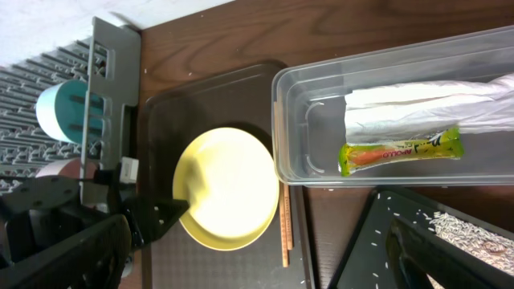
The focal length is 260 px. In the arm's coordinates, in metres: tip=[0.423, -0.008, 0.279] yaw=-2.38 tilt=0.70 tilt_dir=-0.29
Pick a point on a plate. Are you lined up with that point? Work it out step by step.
Plate: at (226, 181)
Going straight down, the gripper lands at: (336, 202)
Gap right in the picture: about -0.169 m
Gap up in the picture: about 0.029 m
Picture right, in the arm's axes = (cos(yaw), sin(yaw)) = (cos(-2.38), sin(-2.38)) = (-0.724, -0.690)
Picture up, in the arm's axes = (-sin(yaw), cos(yaw)) = (0.690, -0.724)
Move = gap right * picture right + gap up * picture up = -0.169 * (-0.724, -0.690) + 0.029 * (0.690, -0.724) = (0.142, 0.096) m
New position = tip + move = (0.423, -0.008) + (0.142, 0.096) = (0.565, 0.088) m
Length of the move = sqrt(0.142^2 + 0.096^2) = 0.171 m
Lined up (within 0.02 m)? 0.171 >= 0.02, so no
